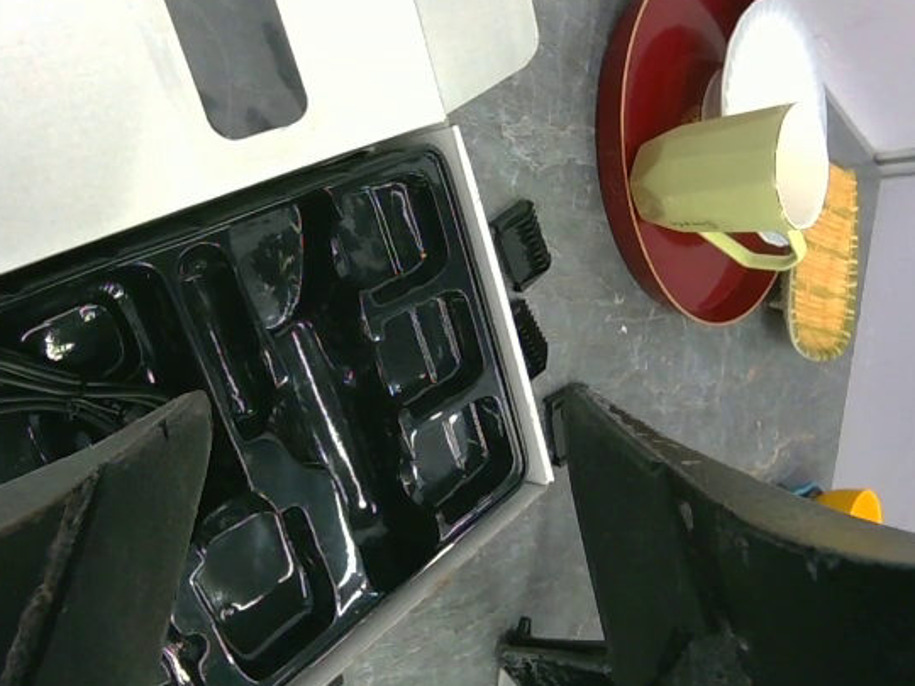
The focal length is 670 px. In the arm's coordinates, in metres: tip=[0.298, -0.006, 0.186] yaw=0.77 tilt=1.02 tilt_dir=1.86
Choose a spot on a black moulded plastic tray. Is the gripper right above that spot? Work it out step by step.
Black moulded plastic tray: pixel (312, 298)
Spot straight below the gripper: (181, 362)
Gap right in the picture ≈ 0.063 m
Gap up in the picture ≈ 0.024 m
Picture right, in the arm's axes = (cos(yaw), sin(yaw)) = (cos(0.77), sin(0.77)) = (0.718, 0.696)
Picture up, in the arm's axes = (-sin(yaw), cos(yaw)) = (-0.696, 0.718)
Move = gap right · picture right + gap up · picture up = 0.063 · (0.718, 0.696) + 0.024 · (-0.696, 0.718) = (0.029, 0.061) m
Target = tip + move = (0.298, -0.006) + (0.029, 0.061) = (0.327, 0.055) m
Distance to move = √(0.029² + 0.061²) = 0.068 m
Lined up (within 0.02 m)? 0.068 ≥ 0.02, so no
